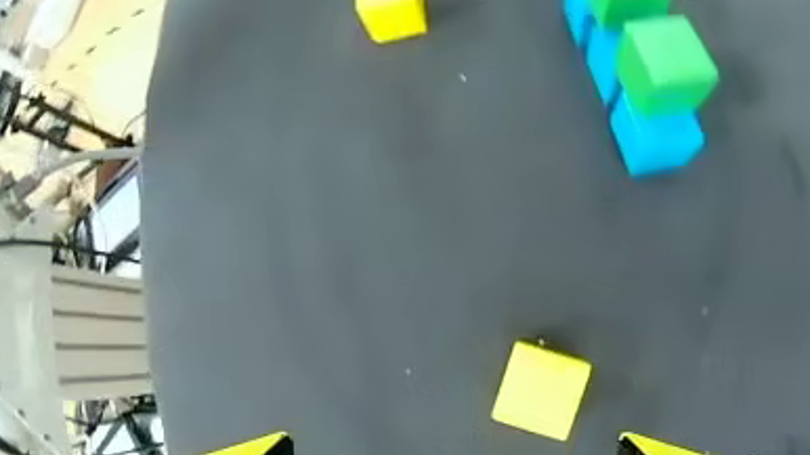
Find the true width of the yellow cube @ [544, 384]. [mm] Roughly is fine. Answer: About 30 mm, judging by the image.
Estimate depth: the yellow cube @ [544, 384]. [mm] Roughly is fine. Answer: That's 158 mm.
